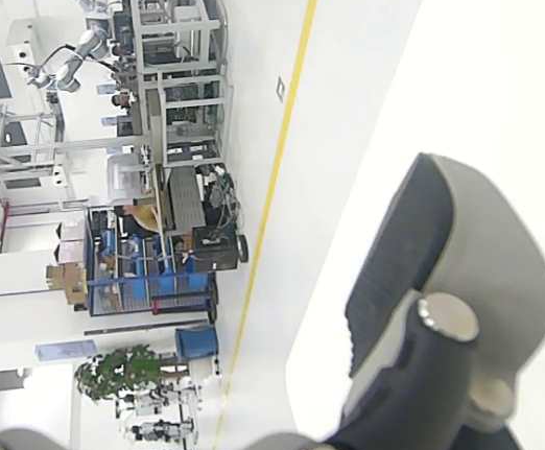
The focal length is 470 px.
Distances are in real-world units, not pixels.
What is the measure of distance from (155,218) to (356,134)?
322.2 cm

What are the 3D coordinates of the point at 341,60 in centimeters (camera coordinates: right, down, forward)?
(27.7, -71.5, 202.7)

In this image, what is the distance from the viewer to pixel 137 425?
918.2 cm

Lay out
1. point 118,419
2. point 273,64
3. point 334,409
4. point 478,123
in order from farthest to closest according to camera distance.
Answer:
point 118,419 > point 273,64 > point 334,409 > point 478,123

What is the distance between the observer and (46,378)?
29.757 feet

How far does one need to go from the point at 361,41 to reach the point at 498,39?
1673 millimetres

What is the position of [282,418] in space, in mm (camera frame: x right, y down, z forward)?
(3, 1374, 3781)

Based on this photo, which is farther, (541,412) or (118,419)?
(118,419)

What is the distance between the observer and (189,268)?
19.414 feet

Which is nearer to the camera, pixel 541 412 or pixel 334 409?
pixel 541 412

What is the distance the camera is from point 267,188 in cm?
332.7

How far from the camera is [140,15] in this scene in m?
3.81

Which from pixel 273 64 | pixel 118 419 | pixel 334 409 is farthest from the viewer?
pixel 118 419

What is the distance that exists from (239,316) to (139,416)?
5.79 metres

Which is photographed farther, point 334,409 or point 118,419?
point 118,419

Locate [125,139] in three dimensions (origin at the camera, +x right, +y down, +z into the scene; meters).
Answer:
(-1.554, -0.907, 4.633)

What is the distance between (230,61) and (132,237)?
2967 mm

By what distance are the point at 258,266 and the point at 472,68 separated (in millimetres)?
3579

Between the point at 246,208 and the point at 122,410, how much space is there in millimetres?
6736

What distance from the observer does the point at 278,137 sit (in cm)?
297.5

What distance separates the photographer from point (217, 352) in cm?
649.7

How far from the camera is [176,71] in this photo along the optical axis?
4061 mm

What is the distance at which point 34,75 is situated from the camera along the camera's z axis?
12.157 ft
